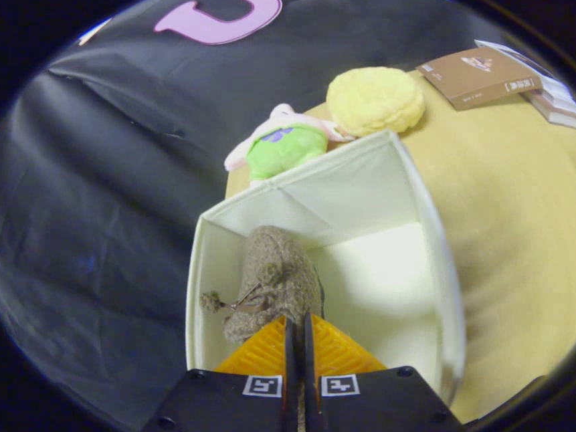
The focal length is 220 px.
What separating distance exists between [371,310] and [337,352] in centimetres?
16.3

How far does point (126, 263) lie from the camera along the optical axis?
473 mm

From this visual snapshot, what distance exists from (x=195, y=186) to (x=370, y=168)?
67.8cm

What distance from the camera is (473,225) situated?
0.201 meters

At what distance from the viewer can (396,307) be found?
0.208 m

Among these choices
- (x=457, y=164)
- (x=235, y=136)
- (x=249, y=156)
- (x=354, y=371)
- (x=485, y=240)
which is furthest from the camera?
(x=235, y=136)

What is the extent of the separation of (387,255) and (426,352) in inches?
5.81

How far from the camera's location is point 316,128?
33.8cm

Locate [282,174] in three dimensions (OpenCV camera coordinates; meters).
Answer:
(-0.005, -0.038, 0.174)

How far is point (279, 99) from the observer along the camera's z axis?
23.21 inches

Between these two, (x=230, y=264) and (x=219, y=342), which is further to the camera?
(x=230, y=264)

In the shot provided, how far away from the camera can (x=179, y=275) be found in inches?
23.17

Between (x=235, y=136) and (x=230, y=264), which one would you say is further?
(x=235, y=136)

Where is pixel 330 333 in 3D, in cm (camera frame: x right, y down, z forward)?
(2.4, 7.7, 10.8)

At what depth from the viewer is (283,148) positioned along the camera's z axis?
1.061 ft

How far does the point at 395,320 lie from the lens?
0.203 m

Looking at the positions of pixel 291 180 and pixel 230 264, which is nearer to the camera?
pixel 291 180

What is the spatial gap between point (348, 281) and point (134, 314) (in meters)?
0.569

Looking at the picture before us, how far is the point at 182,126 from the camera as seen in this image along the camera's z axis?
612 mm

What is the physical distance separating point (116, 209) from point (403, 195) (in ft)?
2.200

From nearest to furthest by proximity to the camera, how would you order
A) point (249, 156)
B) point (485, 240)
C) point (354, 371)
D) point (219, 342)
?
point (354, 371) → point (219, 342) → point (485, 240) → point (249, 156)

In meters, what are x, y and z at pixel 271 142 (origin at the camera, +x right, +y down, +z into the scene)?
(-0.027, -0.135, 0.330)

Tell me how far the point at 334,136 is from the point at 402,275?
0.283 m
